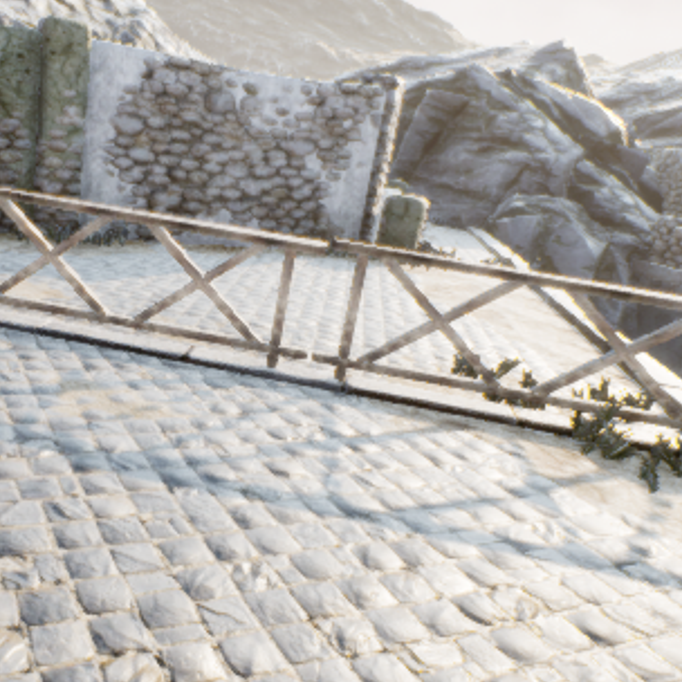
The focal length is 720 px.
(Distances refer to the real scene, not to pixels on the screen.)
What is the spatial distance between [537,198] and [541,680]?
749 inches

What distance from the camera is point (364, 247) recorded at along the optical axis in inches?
242

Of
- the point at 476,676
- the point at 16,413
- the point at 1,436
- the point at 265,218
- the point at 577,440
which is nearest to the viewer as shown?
the point at 476,676

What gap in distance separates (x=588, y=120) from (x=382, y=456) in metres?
20.8

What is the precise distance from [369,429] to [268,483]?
1381 millimetres

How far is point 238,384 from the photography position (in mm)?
6031

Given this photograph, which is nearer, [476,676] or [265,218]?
[476,676]

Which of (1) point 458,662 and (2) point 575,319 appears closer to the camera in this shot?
(1) point 458,662

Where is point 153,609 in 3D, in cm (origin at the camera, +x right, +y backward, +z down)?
(-83, -305, 119)

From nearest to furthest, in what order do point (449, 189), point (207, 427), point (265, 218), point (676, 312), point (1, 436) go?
point (1, 436), point (207, 427), point (265, 218), point (676, 312), point (449, 189)

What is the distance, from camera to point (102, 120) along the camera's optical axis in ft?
35.7

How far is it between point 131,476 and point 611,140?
880 inches

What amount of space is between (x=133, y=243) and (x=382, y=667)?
9638 mm

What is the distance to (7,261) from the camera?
8.78 metres

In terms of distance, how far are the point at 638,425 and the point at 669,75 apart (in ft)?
108

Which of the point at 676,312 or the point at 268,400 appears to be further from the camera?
the point at 676,312

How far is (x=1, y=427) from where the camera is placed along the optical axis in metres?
4.36

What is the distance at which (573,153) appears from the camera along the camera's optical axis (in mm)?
21956

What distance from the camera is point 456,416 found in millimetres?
6331

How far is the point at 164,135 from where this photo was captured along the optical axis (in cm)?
1154

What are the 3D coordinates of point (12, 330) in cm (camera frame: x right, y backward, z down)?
(-306, -623, -10)

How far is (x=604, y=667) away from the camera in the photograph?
3.47 metres

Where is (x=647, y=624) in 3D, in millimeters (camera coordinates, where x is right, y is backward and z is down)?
(1455, -3894, 1406)
